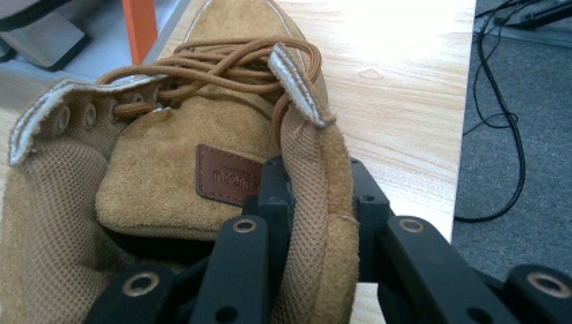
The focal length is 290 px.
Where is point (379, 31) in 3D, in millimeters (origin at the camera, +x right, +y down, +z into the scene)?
(89, -122, 273)

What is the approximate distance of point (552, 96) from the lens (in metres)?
0.950

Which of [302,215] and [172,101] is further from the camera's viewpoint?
[172,101]

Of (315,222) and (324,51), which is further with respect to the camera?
(324,51)

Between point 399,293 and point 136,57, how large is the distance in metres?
0.275

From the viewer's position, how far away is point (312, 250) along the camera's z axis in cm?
7.3

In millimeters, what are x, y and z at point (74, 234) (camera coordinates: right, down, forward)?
(-55, 19, 76)

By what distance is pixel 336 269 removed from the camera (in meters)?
0.071

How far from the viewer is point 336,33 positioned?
0.905 ft

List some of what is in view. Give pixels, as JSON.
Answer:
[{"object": "leather tongue label", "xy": [231, 177]}]

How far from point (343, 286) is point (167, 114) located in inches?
4.13

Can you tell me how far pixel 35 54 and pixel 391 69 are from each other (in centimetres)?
31.1

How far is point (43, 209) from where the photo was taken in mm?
75

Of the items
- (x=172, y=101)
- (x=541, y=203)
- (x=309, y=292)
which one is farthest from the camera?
(x=541, y=203)

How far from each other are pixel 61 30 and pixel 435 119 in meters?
0.329

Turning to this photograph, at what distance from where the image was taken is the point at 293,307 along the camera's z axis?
6.9cm

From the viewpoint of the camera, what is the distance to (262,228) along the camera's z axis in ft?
0.233

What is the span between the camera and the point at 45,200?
0.076 meters
